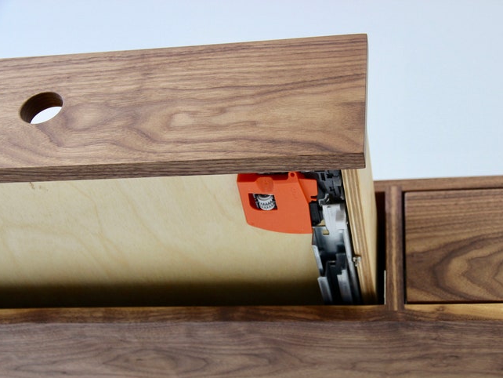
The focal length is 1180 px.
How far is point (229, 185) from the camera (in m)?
0.93
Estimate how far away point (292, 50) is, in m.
0.92
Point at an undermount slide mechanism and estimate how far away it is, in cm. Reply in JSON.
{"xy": [309, 217], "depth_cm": 93.5}
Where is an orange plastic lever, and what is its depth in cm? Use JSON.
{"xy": [277, 201], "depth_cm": 91.7}
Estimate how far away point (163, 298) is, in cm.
108.7
